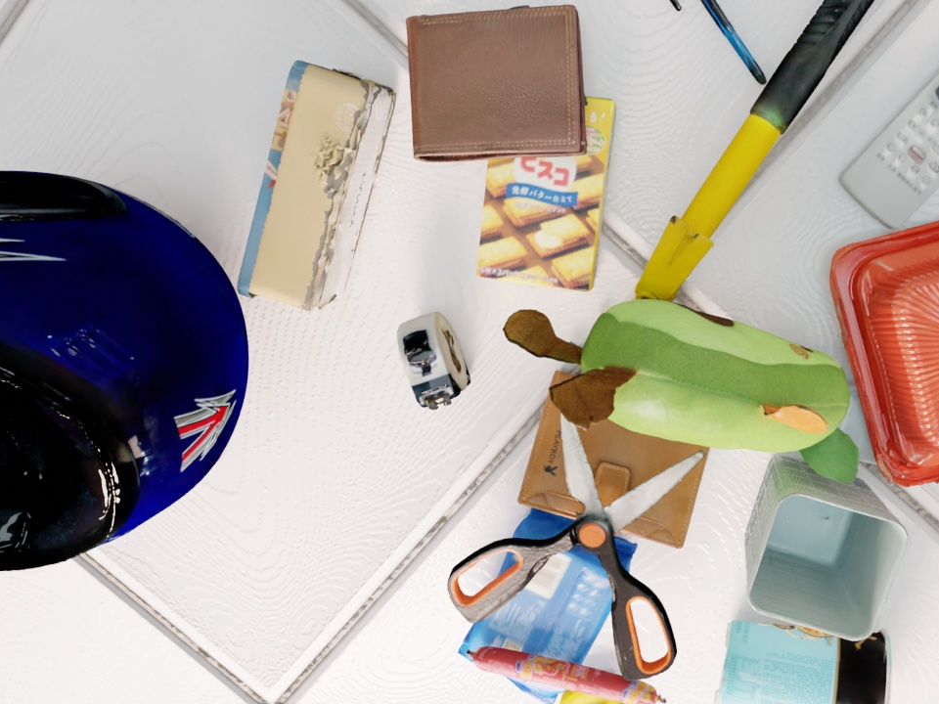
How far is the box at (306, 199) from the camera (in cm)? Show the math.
Opposite edges: (344, 71), (285, 304)
Real span ≈ 17.2 cm
Span in pixels = sqrt((344 - 285)^2 + (304 - 71)^2) = 240 px
Focal length ≈ 900 px
Depth = focal length * real span / span in pixels = 900 * 17.2 / 240 = 64.5 cm
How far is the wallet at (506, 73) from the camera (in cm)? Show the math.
Opposite edges: (410, 82), (583, 82)
Real span ≈ 11.9 cm
Span in pixels = 583 - 410 = 173 px
Depth = focal length * real span / span in pixels = 900 * 11.9 / 173 = 61.9 cm
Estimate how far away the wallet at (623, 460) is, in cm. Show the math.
Opposite edges: (532, 447), (697, 494)
Real span ≈ 13.1 cm
Span in pixels = sqrt((697 - 532)^2 + (494 - 447)^2) = 172 px
Depth = focal length * real span / span in pixels = 900 * 13.1 / 172 = 68.5 cm
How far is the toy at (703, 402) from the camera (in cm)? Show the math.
Opposite edges: (503, 330), (849, 407)
Real span ≈ 23.2 cm
Span in pixels = sqrt((849 - 503)^2 + (407 - 330)^2) = 354 px
Depth = focal length * real span / span in pixels = 900 * 23.2 / 354 = 59.0 cm
